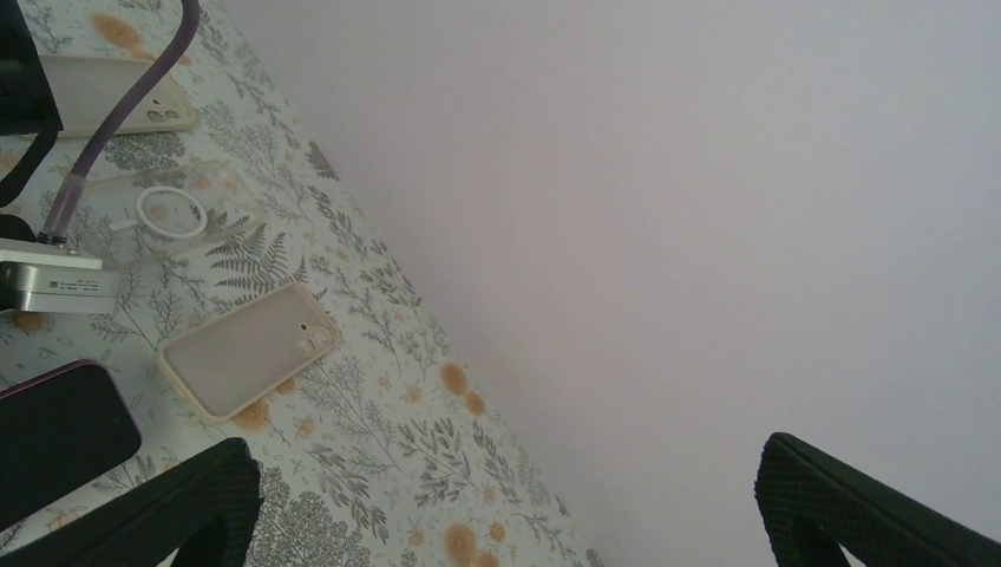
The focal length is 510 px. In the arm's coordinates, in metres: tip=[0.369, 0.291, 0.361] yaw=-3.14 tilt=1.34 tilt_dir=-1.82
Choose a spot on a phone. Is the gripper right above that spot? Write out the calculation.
Phone: pixel (71, 436)
Spot straight below the gripper: below the image
Offset right in the image ~ -0.060 m
Offset up in the image ~ 0.102 m
Image right, in the arm's axes = (cos(yaw), sin(yaw)) = (cos(-3.14), sin(-3.14)) = (-1.000, -0.002)
Image up, in the arm's axes = (-sin(yaw), cos(yaw)) = (0.002, -1.000)
Move = offset right * image right + offset up * image up = -0.060 * (-1.000, -0.002) + 0.102 * (0.002, -1.000) = (0.060, -0.102) m
New position = tip + move = (0.369, 0.291) + (0.060, -0.102) = (0.429, 0.189) m
Length of the move = sqrt(0.060**2 + (-0.102)**2) = 0.118 m
Lined up (within 0.02 m)? 0.118 >= 0.02, so no
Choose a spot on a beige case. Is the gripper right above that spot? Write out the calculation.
Beige case: pixel (237, 354)
Spot straight below the gripper: below the image
Offset right in the image ~ 0.009 m
Offset up in the image ~ 0.216 m
Image right, in the arm's axes = (cos(yaw), sin(yaw)) = (cos(-3.14), sin(-3.14)) = (-1.000, -0.002)
Image up, in the arm's axes = (-sin(yaw), cos(yaw)) = (0.002, -1.000)
Move = offset right * image right + offset up * image up = 0.009 * (-1.000, -0.002) + 0.216 * (0.002, -1.000) = (-0.009, -0.216) m
New position = tip + move = (0.369, 0.291) + (-0.009, -0.216) = (0.360, 0.075) m
Length of the move = sqrt((-0.009)**2 + (-0.216)**2) = 0.216 m
Lined up (within 0.02 m)? 0.216 >= 0.02, so no
